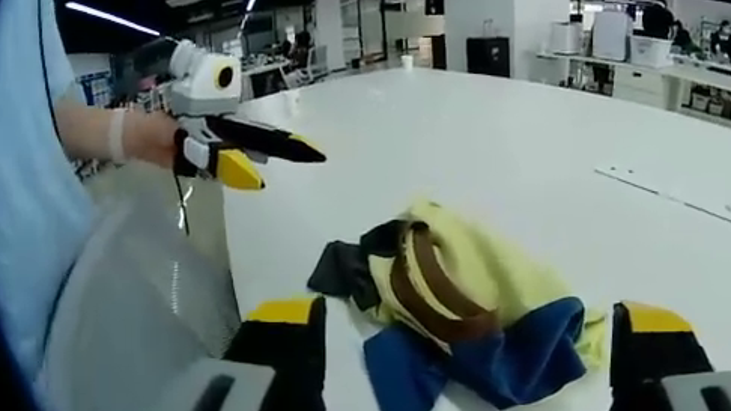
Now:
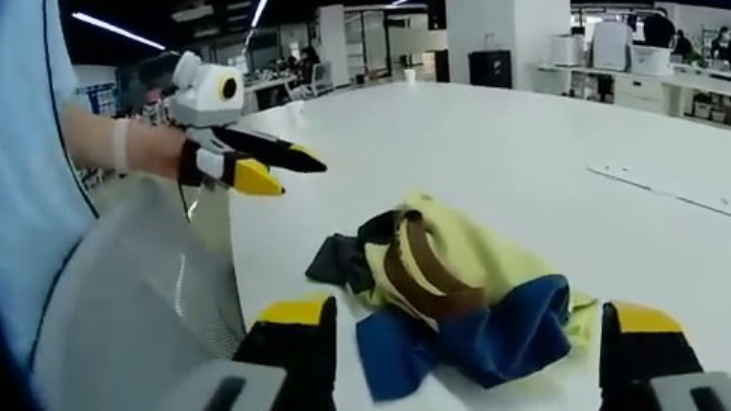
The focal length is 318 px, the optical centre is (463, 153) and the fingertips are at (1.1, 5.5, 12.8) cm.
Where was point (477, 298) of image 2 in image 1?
[491, 321]
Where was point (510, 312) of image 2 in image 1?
[526, 336]
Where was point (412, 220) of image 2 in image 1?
[419, 232]
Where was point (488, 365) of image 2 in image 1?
[503, 389]
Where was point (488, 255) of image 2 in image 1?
[499, 271]
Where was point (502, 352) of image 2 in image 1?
[517, 377]
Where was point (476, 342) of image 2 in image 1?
[491, 367]
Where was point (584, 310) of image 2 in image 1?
[596, 326]
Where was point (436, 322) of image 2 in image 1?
[449, 346]
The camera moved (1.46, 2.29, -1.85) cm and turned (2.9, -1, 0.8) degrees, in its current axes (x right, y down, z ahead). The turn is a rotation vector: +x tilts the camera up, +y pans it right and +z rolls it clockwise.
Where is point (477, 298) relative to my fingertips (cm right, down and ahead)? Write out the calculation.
In image 1: (491, 321)
Lens distortion: too large to triangulate
Depth by eye ≈ 21.0 cm
Right of the camera ≈ 1.0 cm
Down from the camera ≈ 10.4 cm
From the fingertips = (right, down, depth) - fingertips = (1.0, 10.4, 21.0) - (1.1, 5.5, 12.8) = (-0.1, 4.9, 8.2) cm
Would closing now pinch that exact spot? no
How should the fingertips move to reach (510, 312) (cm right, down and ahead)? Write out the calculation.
In image 1: (526, 336)
Lens distortion: too large to triangulate
Depth by eye ≈ 19.8 cm
Right of the camera ≈ 3.2 cm
Down from the camera ≈ 10.9 cm
From the fingertips = (right, down, depth) - fingertips = (3.2, 10.9, 19.8) - (1.1, 5.5, 12.8) = (2.1, 5.4, 7.0) cm
Would closing now pinch that exact spot? no
